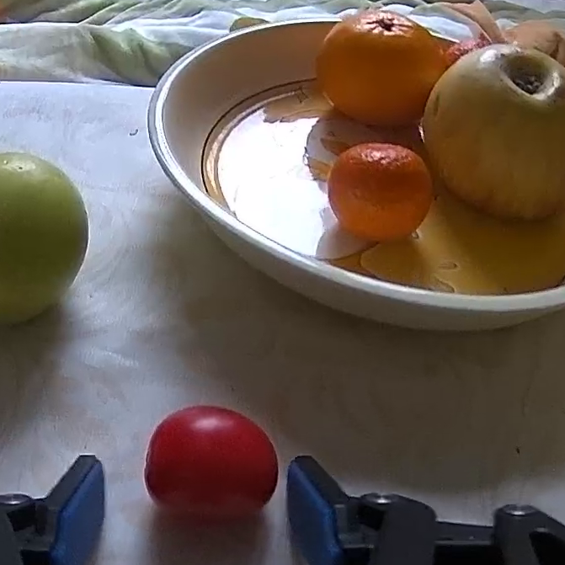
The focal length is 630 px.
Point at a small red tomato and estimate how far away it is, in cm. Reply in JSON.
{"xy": [210, 463], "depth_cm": 14.5}
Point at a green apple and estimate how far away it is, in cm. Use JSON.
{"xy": [7, 247], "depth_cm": 17.6}
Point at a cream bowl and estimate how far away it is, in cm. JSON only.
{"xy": [352, 301], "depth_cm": 17.5}
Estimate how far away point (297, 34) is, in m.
0.279
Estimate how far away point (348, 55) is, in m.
0.242
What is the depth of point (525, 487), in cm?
15.8
